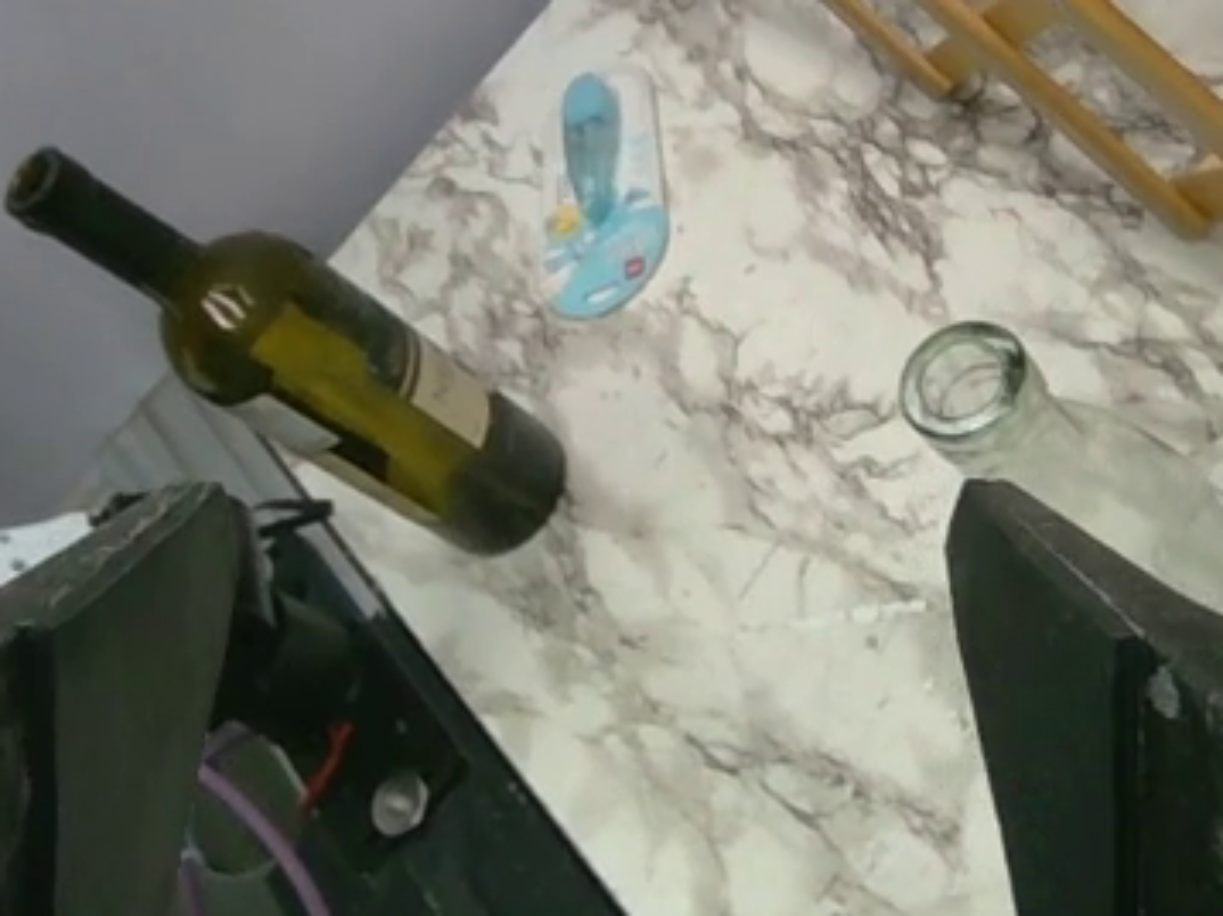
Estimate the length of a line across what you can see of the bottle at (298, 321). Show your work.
True span: about 6.9 cm
Endpoints: (235, 411), (334, 272)
Apparent span = sqrt((334 - 235)^2 + (411 - 272)^2) = 171 px
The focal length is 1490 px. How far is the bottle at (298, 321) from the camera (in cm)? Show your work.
Depth = focal length * true span / apparent span = 1490 * 6.9 / 171 = 60.1 cm
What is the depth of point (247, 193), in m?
0.914
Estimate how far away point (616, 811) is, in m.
0.619
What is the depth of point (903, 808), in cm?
55.4
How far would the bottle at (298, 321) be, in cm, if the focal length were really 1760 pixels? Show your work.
Depth = focal length * true span / apparent span = 1760 * 6.9 / 171 = 71.0 cm
